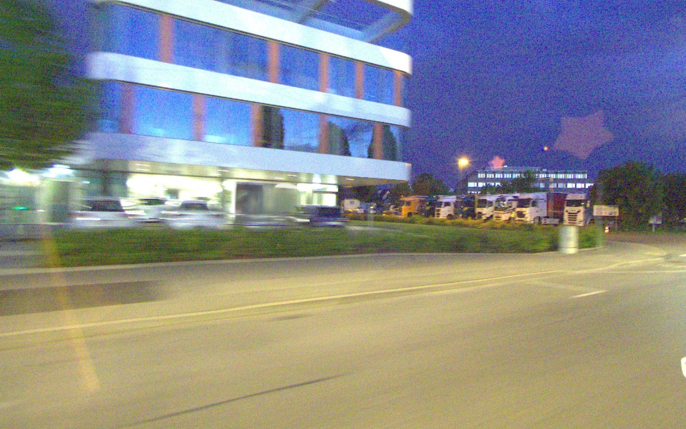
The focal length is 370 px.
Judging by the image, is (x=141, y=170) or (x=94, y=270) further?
(x=141, y=170)

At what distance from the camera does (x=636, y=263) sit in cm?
1336

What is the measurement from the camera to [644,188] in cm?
3360

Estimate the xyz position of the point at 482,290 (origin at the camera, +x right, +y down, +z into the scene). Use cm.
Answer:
(312, 163, 818)

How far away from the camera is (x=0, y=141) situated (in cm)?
1043

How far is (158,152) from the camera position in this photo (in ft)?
58.3

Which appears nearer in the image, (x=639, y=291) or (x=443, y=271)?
(x=639, y=291)

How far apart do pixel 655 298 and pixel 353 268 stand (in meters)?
6.48

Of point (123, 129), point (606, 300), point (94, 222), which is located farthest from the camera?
point (123, 129)

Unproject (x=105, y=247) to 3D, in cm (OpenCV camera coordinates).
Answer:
(-580, 78, 905)

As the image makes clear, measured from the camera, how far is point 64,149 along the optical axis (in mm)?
13079

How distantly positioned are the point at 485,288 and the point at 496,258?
196 inches

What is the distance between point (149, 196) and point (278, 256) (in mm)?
15958

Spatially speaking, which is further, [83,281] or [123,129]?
[123,129]

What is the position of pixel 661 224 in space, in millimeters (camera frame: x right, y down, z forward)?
(35702, 1123, 40861)

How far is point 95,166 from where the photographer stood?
20152mm

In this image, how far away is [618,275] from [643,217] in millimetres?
34297

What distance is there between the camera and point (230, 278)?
8.30 meters

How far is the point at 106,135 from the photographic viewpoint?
1691 cm

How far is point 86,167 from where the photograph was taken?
2102 cm

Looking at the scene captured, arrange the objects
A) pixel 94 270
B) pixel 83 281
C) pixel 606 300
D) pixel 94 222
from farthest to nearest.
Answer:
pixel 94 222 > pixel 94 270 > pixel 83 281 > pixel 606 300

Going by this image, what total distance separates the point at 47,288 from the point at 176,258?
3209mm

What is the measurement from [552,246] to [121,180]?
27.7 meters
